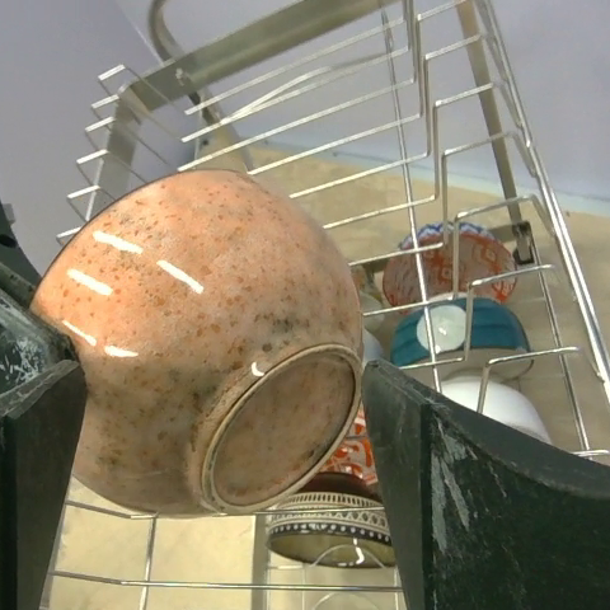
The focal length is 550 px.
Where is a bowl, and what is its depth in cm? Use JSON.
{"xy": [196, 291], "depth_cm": 15.0}
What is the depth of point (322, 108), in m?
0.744
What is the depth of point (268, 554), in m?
0.566
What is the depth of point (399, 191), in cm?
70.4
